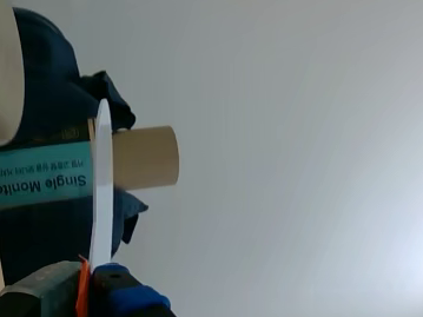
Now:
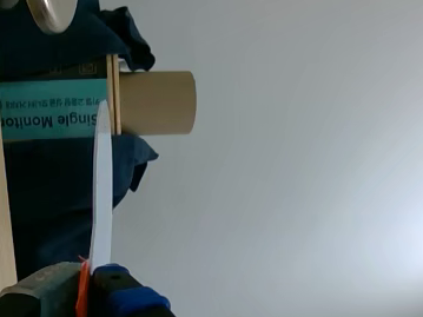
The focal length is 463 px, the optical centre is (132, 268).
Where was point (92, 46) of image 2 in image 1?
[73, 112]
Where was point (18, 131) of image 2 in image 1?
[7, 198]
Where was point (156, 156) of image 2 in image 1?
[146, 207]
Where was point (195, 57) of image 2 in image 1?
[178, 107]
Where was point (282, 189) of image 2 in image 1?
[277, 224]
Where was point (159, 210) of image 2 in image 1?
[158, 255]
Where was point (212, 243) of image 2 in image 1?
[214, 283]
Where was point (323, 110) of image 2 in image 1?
[308, 146]
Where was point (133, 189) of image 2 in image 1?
[126, 241]
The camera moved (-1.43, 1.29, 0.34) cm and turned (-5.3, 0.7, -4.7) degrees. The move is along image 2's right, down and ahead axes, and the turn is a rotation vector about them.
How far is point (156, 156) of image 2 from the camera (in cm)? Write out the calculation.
Match in image 1: (146, 207)
Lens distortion: small
With the camera's turn undone = (146, 207) rotated by (5.3, -0.7, 4.7) degrees = (147, 164)
Parallax in x = 147 - 156 = -9 px, too small to triangulate
Depth ≈ 72.0 cm
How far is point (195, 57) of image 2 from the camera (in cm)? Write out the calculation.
Match in image 1: (178, 107)
Lens distortion: small
With the camera's turn undone = (178, 107) rotated by (5.3, -0.7, 4.7) degrees = (189, 62)
Parallax in x = 189 - 195 = -6 px, too small to triangulate
Depth ≈ 105.6 cm
